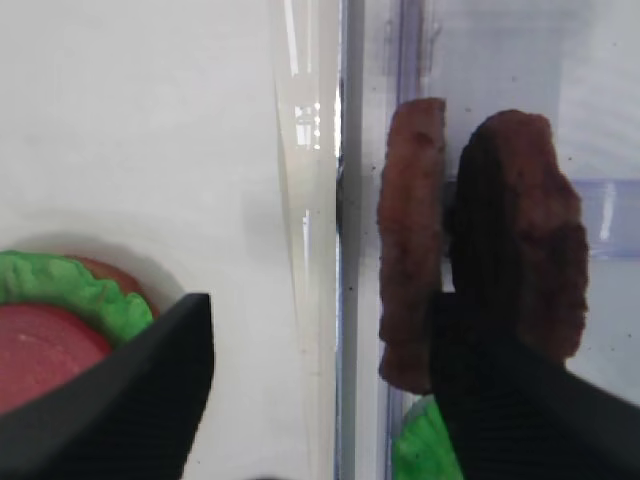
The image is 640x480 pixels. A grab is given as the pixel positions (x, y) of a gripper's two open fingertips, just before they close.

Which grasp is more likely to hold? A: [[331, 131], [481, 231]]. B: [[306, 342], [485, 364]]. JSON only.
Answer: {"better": "B", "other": "blocked"}

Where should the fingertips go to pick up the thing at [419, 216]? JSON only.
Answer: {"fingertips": [[375, 367], [432, 89]]}

